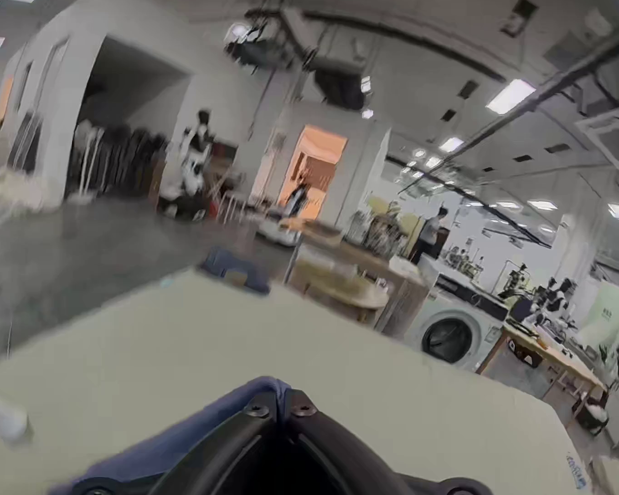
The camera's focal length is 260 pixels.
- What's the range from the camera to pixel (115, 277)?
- 166 centimetres
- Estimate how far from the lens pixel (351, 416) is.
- 56 centimetres
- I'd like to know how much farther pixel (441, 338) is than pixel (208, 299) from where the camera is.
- 65 centimetres
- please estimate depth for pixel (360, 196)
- 626 centimetres
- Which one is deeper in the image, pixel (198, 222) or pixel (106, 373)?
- pixel (198, 222)
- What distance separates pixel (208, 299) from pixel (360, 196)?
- 586 centimetres
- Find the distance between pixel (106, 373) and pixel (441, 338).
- 169 centimetres
